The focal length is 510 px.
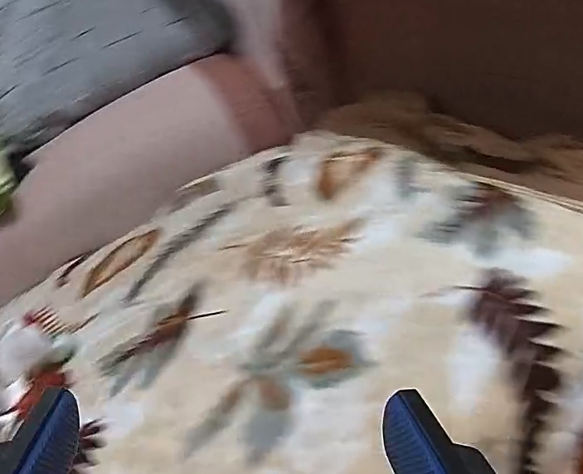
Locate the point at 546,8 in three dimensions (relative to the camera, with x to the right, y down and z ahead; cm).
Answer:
(29.5, -25.8, 48.4)

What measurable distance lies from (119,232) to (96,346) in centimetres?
37.2

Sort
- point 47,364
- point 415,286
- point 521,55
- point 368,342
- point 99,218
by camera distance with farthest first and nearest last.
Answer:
1. point 99,218
2. point 521,55
3. point 47,364
4. point 415,286
5. point 368,342

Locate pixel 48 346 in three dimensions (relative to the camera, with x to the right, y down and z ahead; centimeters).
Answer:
(-26.8, 12.1, 51.1)

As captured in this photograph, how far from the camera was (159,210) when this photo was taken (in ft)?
2.856

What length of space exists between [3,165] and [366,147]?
0.613 metres

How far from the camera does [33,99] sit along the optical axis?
861mm

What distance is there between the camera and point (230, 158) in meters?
0.938

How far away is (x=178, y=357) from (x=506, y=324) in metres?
0.295

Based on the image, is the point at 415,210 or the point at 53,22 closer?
the point at 415,210

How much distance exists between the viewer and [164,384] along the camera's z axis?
43.6 centimetres

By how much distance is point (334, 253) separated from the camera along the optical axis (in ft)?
1.740

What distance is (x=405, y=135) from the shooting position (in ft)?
2.423

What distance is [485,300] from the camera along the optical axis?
14.76 inches

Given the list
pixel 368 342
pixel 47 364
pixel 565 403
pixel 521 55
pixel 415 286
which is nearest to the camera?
pixel 565 403

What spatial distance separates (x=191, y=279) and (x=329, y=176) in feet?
0.800

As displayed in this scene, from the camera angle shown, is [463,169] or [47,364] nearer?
[47,364]

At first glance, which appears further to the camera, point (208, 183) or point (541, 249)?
point (208, 183)

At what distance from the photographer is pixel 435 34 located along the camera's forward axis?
2.247 feet

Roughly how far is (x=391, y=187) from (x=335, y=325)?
0.836ft

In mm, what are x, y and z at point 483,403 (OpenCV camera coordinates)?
(131, 108, 311)

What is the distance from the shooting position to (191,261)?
0.637 m

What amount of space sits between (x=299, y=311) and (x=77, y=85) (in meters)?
0.718
